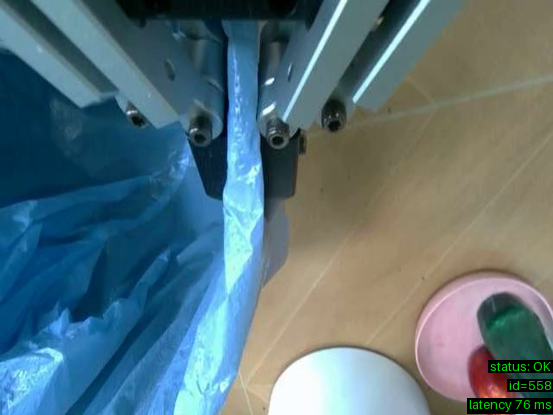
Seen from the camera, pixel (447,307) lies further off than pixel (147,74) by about 41.4 centimetres.
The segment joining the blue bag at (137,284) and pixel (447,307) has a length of 49.4 centimetres.
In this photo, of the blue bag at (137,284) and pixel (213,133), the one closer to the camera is pixel (213,133).
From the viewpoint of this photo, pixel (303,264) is 50.3 centimetres away.
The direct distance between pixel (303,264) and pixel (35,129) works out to 39.2 centimetres.
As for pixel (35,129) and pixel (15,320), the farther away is pixel (35,129).
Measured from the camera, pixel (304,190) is 45.7 centimetres away.
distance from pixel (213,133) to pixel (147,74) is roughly 3.0 centimetres
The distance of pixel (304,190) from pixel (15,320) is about 36.1 centimetres.
